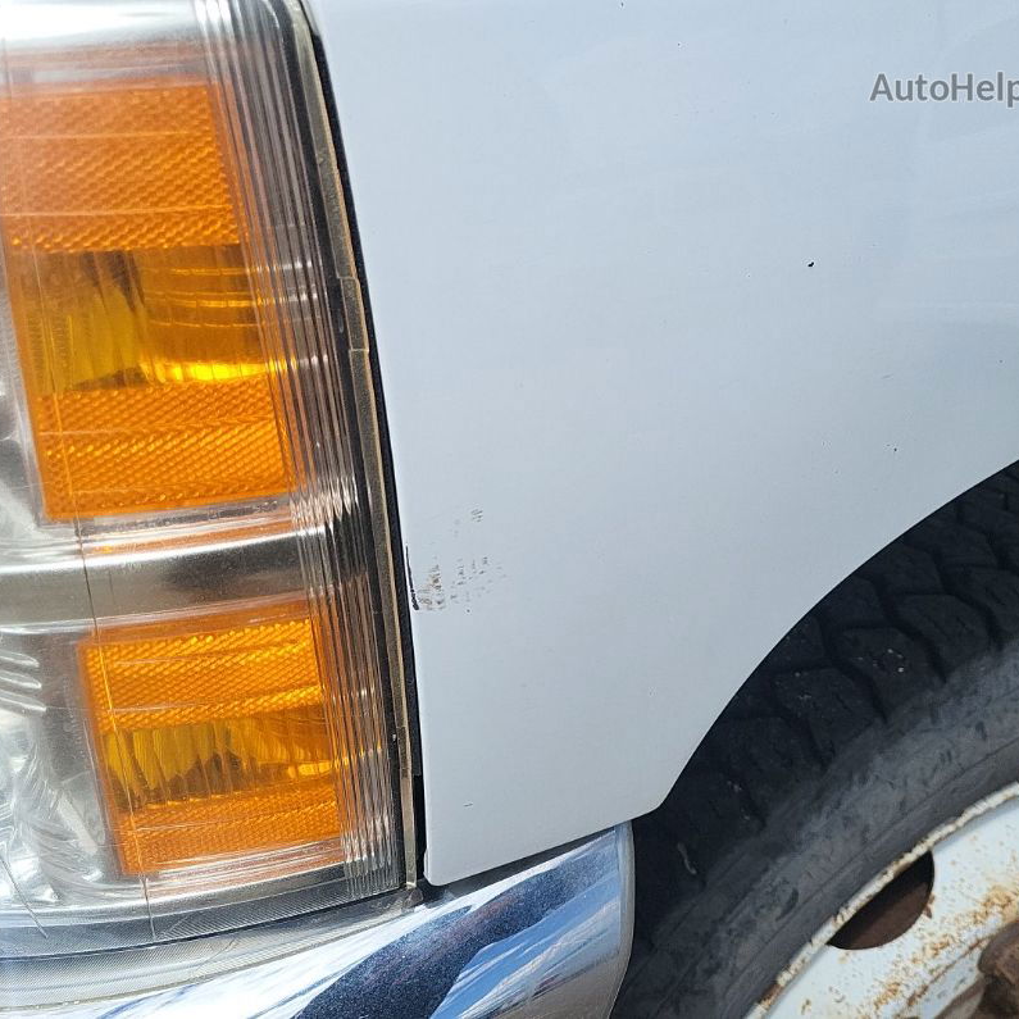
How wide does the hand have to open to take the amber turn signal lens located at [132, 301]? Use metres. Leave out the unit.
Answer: 0.077
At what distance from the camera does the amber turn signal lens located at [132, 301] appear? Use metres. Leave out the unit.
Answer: 0.589
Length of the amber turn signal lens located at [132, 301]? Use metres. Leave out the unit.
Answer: 0.138
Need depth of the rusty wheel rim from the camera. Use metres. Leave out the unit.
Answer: 0.841
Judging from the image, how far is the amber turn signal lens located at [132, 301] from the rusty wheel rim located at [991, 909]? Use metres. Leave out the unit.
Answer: 0.488
